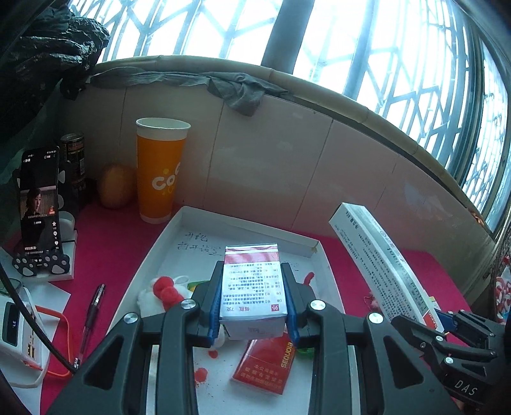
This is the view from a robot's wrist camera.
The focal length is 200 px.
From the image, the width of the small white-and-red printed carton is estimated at 3cm.
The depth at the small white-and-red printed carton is 10cm.
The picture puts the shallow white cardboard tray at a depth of 33cm.
